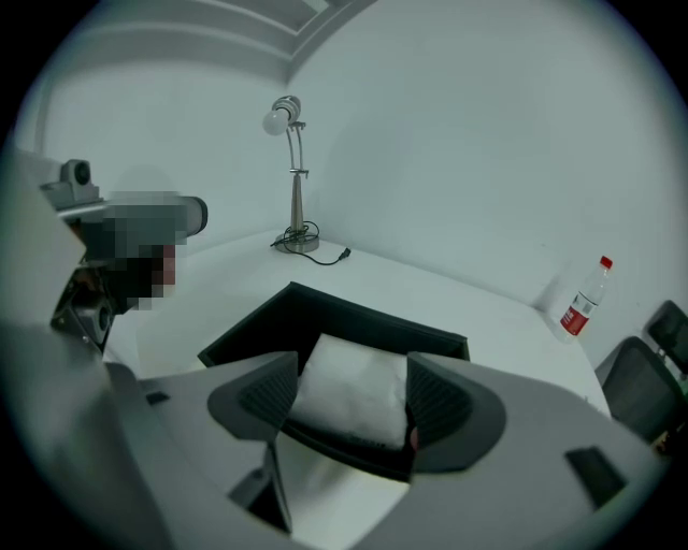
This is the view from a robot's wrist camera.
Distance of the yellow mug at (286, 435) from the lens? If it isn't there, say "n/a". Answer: n/a
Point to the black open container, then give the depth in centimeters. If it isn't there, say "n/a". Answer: (323, 312), 18.1 cm
